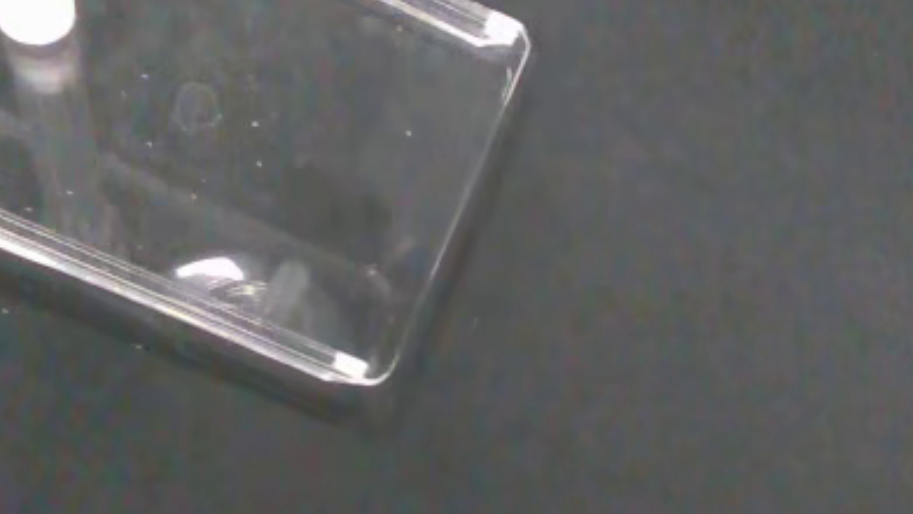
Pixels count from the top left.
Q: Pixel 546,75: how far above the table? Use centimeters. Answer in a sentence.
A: Pixel 546,75 is 0.0 cm above the table.
